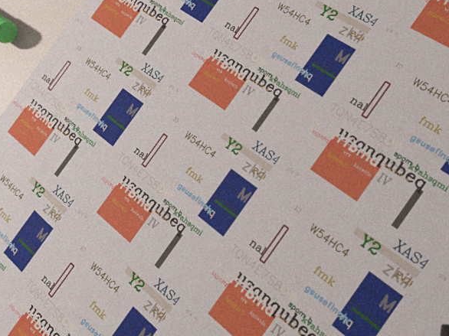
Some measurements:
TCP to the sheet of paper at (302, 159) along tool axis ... 6.1 cm
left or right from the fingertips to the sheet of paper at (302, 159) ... right
